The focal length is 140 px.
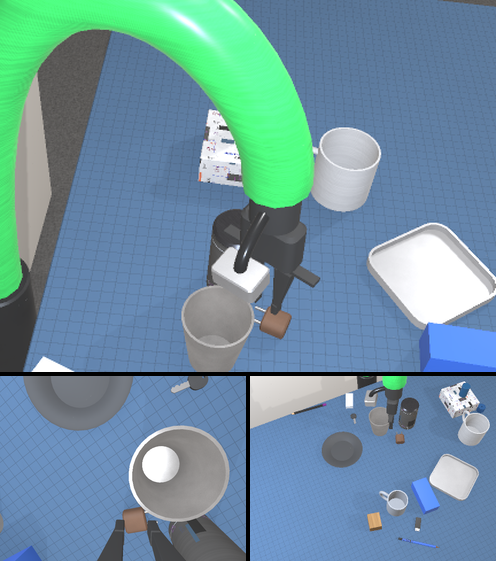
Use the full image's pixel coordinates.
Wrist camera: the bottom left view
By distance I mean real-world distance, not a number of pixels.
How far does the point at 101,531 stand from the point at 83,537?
1.40 inches

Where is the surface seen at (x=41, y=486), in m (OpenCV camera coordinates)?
(-0.136, 0.031, 0.237)

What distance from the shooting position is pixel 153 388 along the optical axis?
20.0 cm

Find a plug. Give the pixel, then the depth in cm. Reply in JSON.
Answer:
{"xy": [135, 520], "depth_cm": 20.4}

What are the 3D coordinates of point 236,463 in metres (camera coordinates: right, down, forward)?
(0.163, -0.007, 0.204)

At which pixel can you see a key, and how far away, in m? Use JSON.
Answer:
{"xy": [192, 383], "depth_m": 0.192}

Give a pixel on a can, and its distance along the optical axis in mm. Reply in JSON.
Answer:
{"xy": [203, 541], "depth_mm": 147}

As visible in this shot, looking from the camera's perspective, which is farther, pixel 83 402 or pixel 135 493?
pixel 83 402

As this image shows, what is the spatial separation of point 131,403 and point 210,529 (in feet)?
0.627

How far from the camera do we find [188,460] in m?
0.179

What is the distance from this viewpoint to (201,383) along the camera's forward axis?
0.191 meters

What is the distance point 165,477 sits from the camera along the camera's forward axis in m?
0.212

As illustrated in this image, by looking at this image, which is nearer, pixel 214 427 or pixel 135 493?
pixel 135 493

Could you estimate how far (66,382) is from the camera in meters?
0.206

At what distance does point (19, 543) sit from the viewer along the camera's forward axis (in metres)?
0.257

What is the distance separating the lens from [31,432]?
225 millimetres

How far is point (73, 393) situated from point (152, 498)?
0.603ft

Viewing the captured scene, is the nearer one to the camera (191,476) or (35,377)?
(191,476)

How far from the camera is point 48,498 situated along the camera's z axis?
239 millimetres

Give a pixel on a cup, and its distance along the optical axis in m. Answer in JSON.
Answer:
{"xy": [179, 473], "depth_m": 0.203}

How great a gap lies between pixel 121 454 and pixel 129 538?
5.46 inches
